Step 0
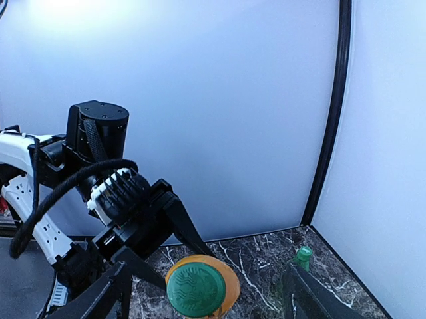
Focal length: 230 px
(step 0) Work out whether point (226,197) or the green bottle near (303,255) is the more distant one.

Point (226,197).

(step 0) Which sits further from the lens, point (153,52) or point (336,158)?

The farther one is point (336,158).

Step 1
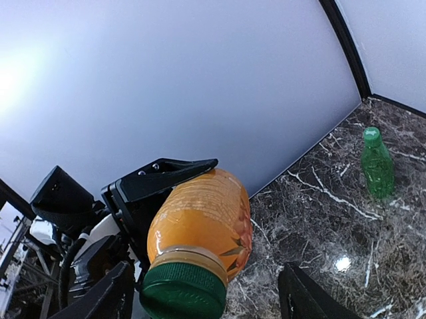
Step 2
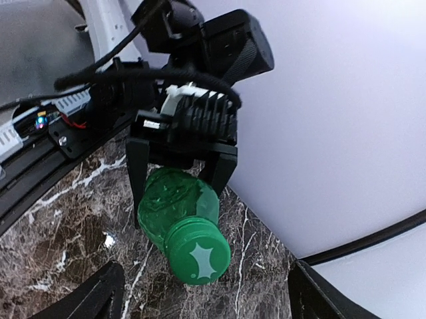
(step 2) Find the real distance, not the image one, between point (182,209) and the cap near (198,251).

The distance is about 47 mm.

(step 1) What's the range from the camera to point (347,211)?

I'd estimate 395 mm.

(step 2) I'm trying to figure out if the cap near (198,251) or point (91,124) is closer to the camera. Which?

The cap near (198,251) is nearer the lens.

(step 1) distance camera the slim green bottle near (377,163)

Around 305 mm.

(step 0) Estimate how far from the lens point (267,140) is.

I'd say 644 mm.

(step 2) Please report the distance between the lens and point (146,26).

225 mm.

